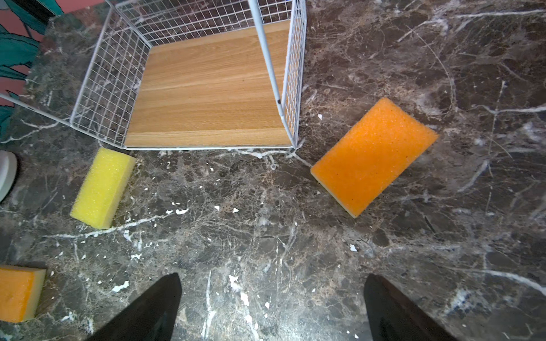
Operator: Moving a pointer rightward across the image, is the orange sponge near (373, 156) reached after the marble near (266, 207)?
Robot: yes
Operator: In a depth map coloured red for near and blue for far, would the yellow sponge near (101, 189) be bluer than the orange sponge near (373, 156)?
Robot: yes
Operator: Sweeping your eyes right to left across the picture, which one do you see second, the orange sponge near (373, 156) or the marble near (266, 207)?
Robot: the marble
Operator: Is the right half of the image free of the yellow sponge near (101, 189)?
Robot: yes
